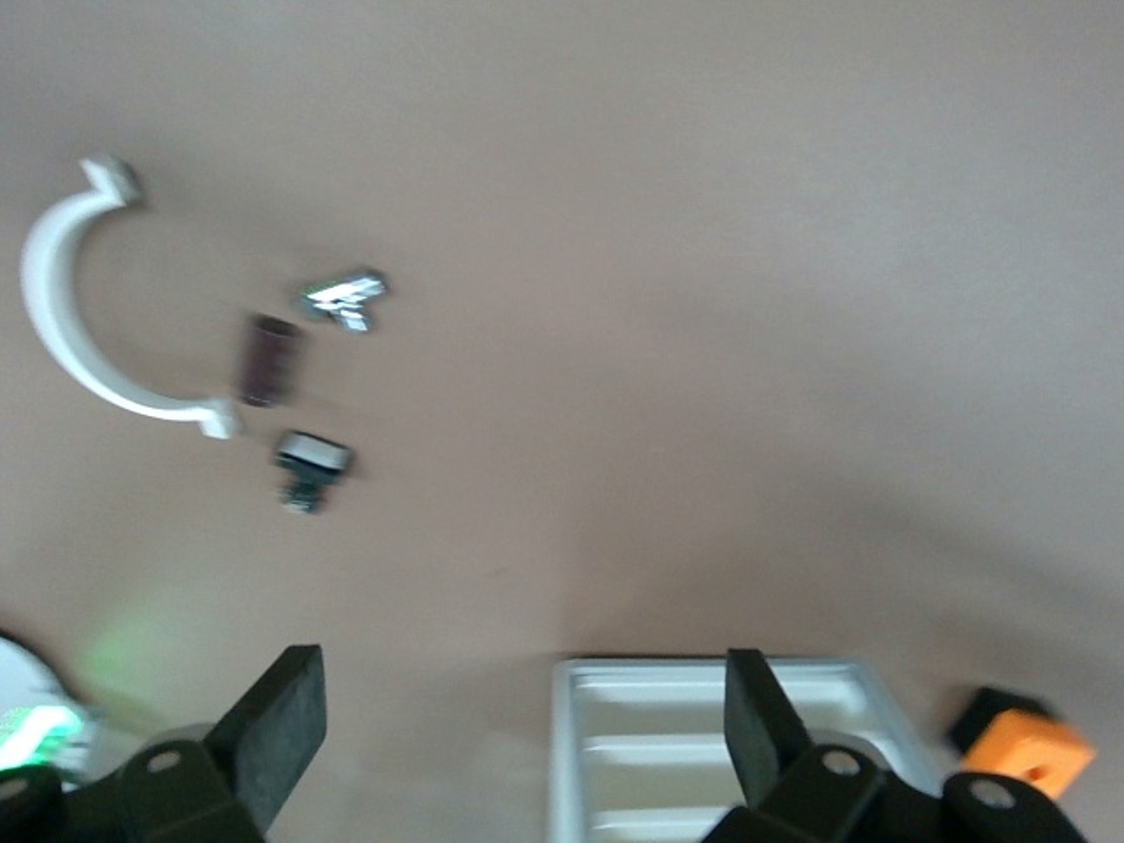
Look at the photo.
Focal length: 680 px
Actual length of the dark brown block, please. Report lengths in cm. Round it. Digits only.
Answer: 7
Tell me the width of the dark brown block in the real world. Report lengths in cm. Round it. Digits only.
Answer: 4
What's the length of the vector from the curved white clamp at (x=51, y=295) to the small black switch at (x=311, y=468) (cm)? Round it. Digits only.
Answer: 21
